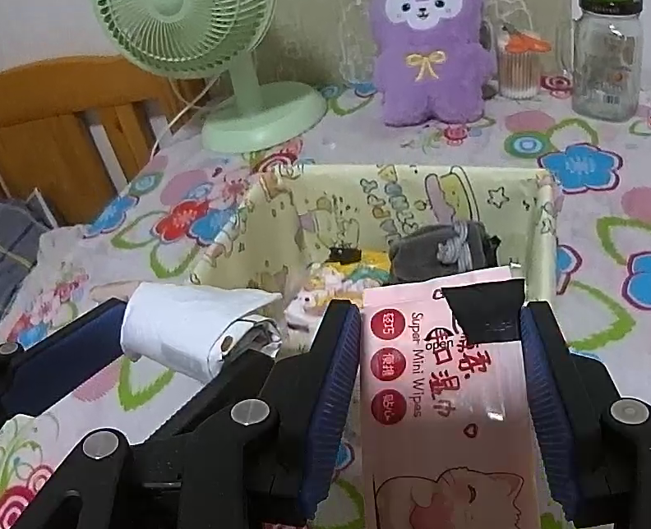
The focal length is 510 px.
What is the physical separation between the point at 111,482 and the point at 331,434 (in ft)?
0.134

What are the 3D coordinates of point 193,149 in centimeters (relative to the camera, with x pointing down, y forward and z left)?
(-14.2, 63.4, 17.6)

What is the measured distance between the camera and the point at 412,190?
0.320 m

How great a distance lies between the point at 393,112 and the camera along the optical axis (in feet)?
1.816

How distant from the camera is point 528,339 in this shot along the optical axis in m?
0.103

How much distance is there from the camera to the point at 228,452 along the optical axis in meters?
0.077

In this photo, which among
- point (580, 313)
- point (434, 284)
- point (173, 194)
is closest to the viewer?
point (434, 284)

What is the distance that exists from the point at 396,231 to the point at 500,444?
25.1 cm

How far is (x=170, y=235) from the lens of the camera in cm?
49.9

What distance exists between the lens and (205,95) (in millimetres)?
763

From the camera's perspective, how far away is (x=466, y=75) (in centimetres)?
51.1

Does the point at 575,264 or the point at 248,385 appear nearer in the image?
the point at 248,385

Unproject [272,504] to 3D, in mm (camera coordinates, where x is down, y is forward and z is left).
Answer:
(38, 73, 10)

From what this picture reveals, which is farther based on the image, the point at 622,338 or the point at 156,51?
the point at 156,51

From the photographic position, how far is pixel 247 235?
32.5 cm

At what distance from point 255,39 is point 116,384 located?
0.363 metres

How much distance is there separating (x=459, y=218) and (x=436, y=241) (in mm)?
65

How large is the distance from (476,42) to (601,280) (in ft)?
1.076

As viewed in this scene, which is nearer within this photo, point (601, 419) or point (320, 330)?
point (601, 419)

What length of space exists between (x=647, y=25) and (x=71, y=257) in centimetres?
75.9

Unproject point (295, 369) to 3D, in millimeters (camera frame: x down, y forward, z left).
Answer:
(20, 98, 6)

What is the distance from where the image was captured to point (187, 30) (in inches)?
18.25

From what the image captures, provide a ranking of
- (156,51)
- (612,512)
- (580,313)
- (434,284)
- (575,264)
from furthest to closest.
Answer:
(156,51)
(575,264)
(580,313)
(434,284)
(612,512)
